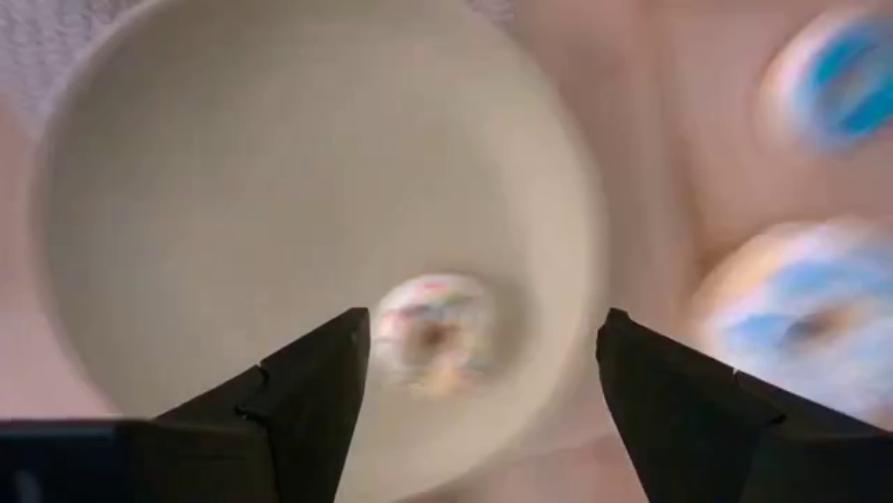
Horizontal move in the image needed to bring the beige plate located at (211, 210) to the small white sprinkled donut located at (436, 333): right.
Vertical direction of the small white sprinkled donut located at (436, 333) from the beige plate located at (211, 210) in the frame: down
